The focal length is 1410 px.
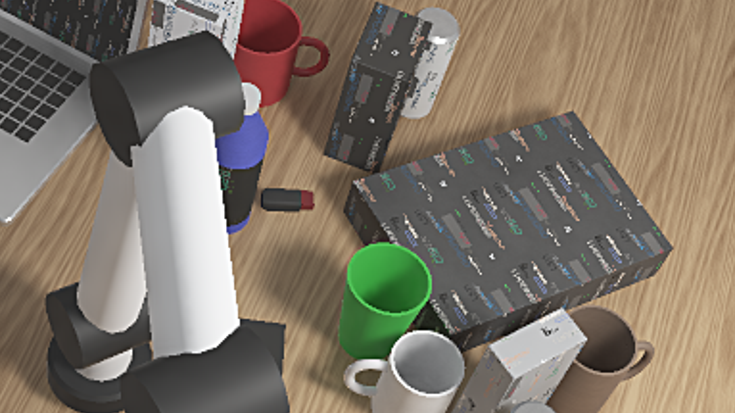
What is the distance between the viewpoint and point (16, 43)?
155.1cm

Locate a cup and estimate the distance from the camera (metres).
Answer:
(384, 289), 1.419 metres

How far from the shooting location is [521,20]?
1.763 m

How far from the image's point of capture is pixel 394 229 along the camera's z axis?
1455mm

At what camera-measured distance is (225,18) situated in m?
1.361

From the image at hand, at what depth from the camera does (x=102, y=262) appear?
113.1 centimetres

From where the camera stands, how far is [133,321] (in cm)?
124.0

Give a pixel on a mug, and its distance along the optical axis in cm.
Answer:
(271, 35), 161.2 cm

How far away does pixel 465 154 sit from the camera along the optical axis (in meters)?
1.537
